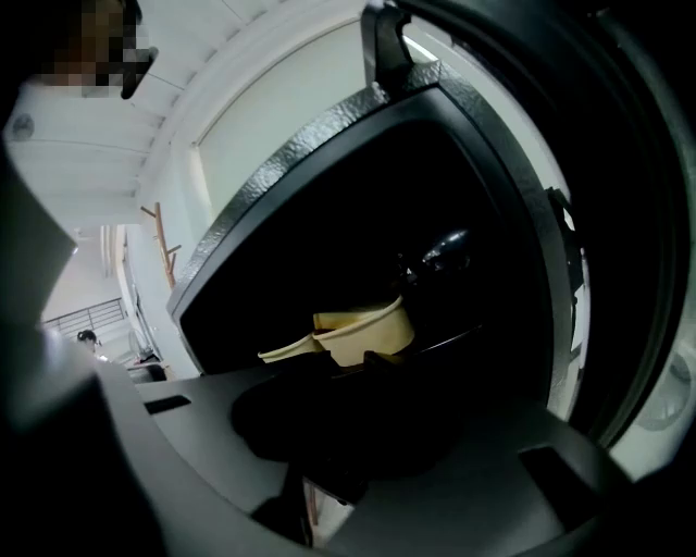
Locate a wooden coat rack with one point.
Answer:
(163, 243)

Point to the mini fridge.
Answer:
(326,141)

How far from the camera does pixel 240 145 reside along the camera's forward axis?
785mm

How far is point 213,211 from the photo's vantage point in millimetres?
924

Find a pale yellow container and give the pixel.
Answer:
(373, 331)

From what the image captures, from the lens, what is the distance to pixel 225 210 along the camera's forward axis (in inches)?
3.49

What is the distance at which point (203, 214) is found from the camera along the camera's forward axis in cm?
85.4

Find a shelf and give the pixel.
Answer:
(468, 337)

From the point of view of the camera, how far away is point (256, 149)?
0.769 meters

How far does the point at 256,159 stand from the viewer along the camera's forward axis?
2.567ft
